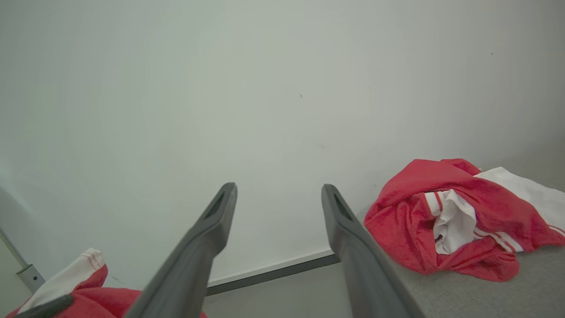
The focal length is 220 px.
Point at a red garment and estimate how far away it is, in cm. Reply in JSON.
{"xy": [399, 219], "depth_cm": 29.0}
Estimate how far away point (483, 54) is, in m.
0.564
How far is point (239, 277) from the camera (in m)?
0.806
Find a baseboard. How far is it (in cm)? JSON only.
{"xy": [322, 252], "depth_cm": 76.8}
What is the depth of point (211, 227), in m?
0.082
